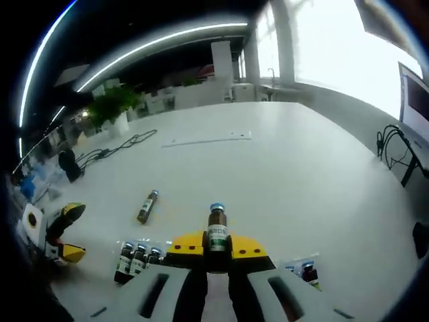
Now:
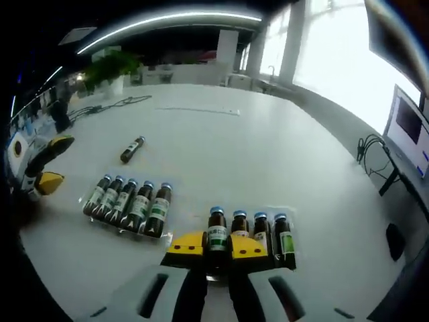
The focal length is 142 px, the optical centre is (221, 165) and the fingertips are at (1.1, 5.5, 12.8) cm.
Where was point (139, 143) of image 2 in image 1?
[152, 200]
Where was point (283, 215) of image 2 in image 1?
[311, 263]
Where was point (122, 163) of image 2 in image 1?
[140, 223]
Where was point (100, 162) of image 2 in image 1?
[118, 223]
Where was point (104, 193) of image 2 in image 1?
[130, 262]
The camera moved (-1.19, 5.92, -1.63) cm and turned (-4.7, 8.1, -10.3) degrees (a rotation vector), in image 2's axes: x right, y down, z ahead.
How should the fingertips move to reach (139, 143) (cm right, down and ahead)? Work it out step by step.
Match in image 1: (152, 200)
Lens distortion: too large to triangulate
Depth by eye ≈ 22.8 cm
Right of the camera ≈ -15.3 cm
Down from the camera ≈ -3.9 cm
Offset = (right, down, depth) − fingertips = (-15.3, -3.9, 22.8) − (1.1, 5.5, 12.8) = (-16.4, -9.4, 10.0) cm
Between the fingers? no
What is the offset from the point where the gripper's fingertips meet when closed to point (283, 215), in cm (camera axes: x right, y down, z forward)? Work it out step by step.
Match in image 1: (311, 263)
Lens distortion: too large to triangulate
Depth by eye ≈ 14.8 cm
Right of the camera ≈ 7.2 cm
Down from the camera ≈ 5.9 cm
Offset = (right, down, depth) − fingertips = (7.2, 5.9, 14.8) − (1.1, 5.5, 12.8) = (6.1, 0.4, 2.0) cm
Between the fingers? no
